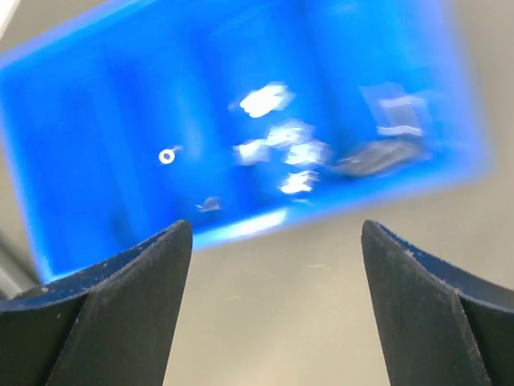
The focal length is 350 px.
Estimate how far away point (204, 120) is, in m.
0.338
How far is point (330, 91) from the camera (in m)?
0.308
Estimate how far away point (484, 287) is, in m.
0.079
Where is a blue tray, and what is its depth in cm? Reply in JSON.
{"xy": [242, 101], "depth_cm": 32.7}
